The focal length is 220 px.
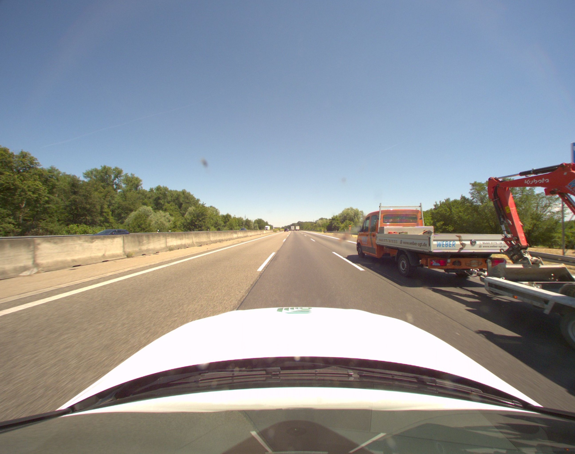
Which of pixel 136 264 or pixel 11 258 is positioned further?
pixel 136 264

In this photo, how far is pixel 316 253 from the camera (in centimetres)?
1260

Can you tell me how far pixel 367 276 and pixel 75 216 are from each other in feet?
299

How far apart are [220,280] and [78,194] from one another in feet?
287

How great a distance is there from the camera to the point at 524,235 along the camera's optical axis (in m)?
4.21

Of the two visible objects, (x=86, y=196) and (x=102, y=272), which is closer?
(x=102, y=272)

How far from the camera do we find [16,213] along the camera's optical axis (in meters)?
47.2

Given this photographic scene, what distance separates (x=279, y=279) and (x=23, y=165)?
7186 centimetres

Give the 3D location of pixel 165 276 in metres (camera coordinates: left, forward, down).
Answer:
(4.08, 6.94, 1.61)

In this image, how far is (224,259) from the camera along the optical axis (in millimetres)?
10339

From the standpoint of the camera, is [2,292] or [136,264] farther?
[136,264]

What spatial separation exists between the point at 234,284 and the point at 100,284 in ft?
12.1

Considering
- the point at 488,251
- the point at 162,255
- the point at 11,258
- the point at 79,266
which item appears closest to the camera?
the point at 488,251

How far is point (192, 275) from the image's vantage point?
274 inches

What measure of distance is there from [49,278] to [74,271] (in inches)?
39.9

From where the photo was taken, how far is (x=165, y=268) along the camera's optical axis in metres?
8.17

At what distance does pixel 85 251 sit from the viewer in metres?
8.85

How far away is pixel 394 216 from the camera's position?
25.3ft

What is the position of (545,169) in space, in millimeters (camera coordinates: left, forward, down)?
(-4455, 3777, -985)

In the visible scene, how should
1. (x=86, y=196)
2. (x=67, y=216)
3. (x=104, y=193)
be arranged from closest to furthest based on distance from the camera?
(x=67, y=216)
(x=86, y=196)
(x=104, y=193)

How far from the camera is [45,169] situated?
5450 cm

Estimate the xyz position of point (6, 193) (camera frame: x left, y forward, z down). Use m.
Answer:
(62.73, 47.41, -7.08)

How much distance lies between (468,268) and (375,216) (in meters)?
5.08
